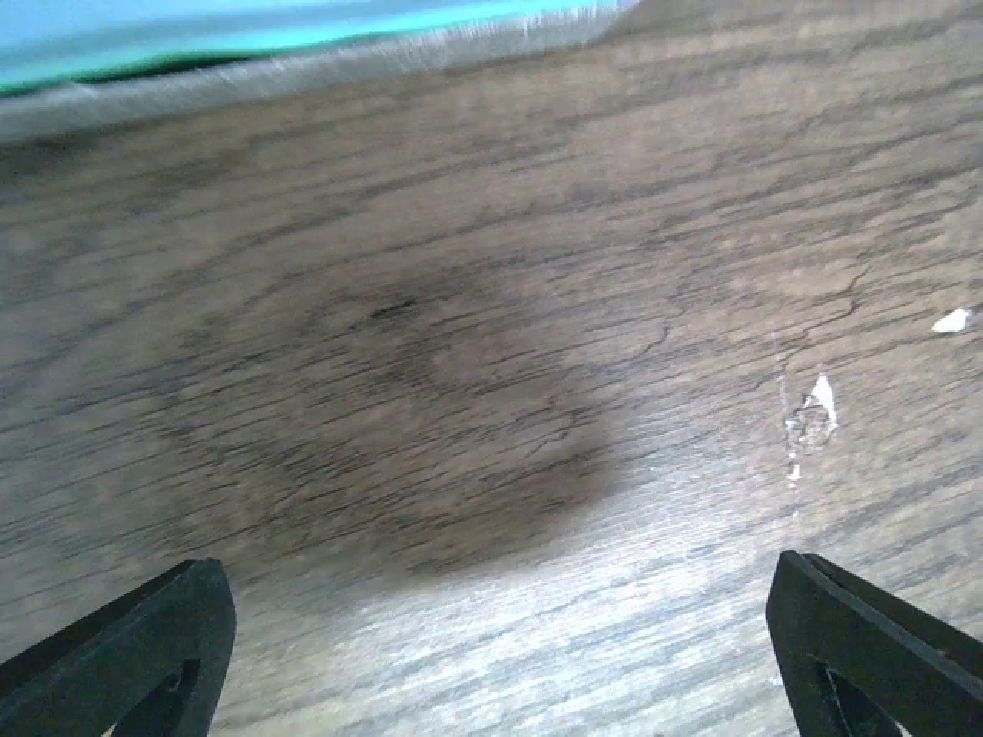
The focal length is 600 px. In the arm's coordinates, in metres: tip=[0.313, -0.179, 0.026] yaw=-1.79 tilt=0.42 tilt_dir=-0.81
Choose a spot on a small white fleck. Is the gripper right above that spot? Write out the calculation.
Small white fleck: at (954, 323)
Where the gripper would land: (475, 546)
Error right in the picture ≈ 0.112 m
Error up in the picture ≈ 0.041 m
Picture right, in the arm's axes = (cos(yaw), sin(yaw)) = (cos(-1.79), sin(-1.79)) = (-0.217, -0.976)
Picture up, in the arm's axes = (-sin(yaw), cos(yaw)) = (0.976, -0.217)
Move = error right × picture right + error up × picture up = 0.112 × (-0.217, -0.976) + 0.041 × (0.976, -0.217) = (0.016, -0.118) m
New position = tip + move = (0.313, -0.179) + (0.016, -0.118) = (0.329, -0.297) m
Distance to move = √(0.016² + (-0.118)²) = 0.119 m
Lined up (within 0.02 m)? 0.119 ≥ 0.02, so no
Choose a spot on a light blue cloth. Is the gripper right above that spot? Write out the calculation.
Light blue cloth: at (52, 39)
Where the gripper would land: (475, 546)
Error right in the picture ≈ -0.063 m
Error up in the picture ≈ 0.084 m
Picture right, in the arm's axes = (cos(yaw), sin(yaw)) = (cos(-1.79), sin(-1.79)) = (-0.217, -0.976)
Picture up, in the arm's axes = (-sin(yaw), cos(yaw)) = (0.976, -0.217)
Move = error right × picture right + error up × picture up = -0.063 × (-0.217, -0.976) + 0.084 × (0.976, -0.217) = (0.096, 0.043) m
New position = tip + move = (0.313, -0.179) + (0.096, 0.043) = (0.409, -0.136) m
Distance to move = √(0.096² + 0.043²) = 0.105 m
Lined up (within 0.02 m)? 0.105 ≥ 0.02, so no
